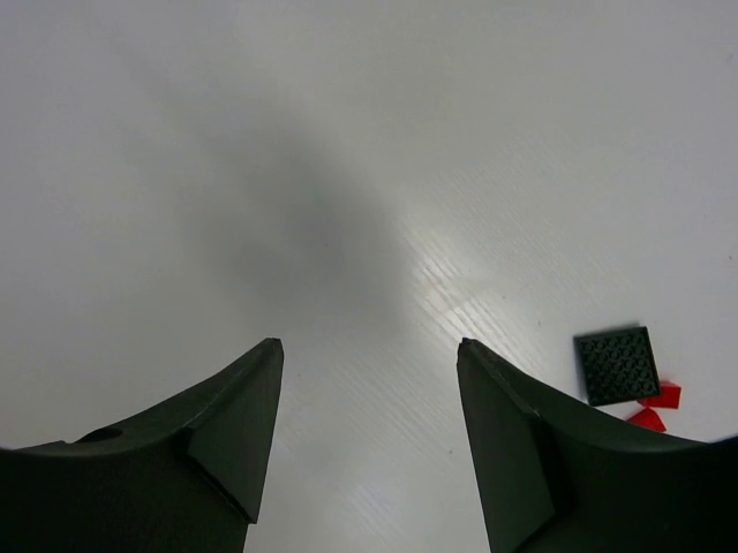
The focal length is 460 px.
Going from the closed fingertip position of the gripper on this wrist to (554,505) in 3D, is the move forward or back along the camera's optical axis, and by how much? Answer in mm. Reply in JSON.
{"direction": "back", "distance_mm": 76}

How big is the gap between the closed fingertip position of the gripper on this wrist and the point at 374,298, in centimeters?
15.7

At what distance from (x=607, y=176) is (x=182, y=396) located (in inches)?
11.68

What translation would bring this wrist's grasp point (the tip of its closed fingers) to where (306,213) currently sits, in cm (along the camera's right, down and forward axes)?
(-4.4, -6.7, 15.1)

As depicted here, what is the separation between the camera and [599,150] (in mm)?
297

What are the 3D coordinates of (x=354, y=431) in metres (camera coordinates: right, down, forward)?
(-0.016, 0.104, 0.314)

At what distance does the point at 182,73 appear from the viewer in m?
0.290

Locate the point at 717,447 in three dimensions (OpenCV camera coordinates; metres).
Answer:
(0.032, 0.015, 0.042)

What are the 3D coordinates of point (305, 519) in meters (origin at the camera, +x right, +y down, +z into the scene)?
(-0.051, 0.169, 0.320)

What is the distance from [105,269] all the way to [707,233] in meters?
0.406

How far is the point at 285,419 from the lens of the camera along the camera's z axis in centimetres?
31.3

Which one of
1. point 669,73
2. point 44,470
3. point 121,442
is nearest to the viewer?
point 44,470

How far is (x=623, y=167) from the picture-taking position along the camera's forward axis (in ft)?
0.980

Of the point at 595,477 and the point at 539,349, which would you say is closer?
the point at 595,477

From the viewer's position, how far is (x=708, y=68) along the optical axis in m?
0.293

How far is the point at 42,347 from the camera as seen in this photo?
30.7 cm

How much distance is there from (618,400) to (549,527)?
0.271 metres

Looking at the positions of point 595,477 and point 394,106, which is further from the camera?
point 394,106

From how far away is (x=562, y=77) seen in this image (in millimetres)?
293

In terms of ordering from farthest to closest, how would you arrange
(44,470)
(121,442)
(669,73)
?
(669,73), (121,442), (44,470)

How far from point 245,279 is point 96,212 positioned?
10.8cm

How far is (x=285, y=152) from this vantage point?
29.6 cm

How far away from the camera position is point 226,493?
92mm

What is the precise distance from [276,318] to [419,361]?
101 millimetres

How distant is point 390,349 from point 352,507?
11.8 cm

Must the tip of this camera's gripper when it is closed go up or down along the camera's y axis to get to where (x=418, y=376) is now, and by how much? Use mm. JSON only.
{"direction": "down", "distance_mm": 43}

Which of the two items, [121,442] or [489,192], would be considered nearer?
[121,442]
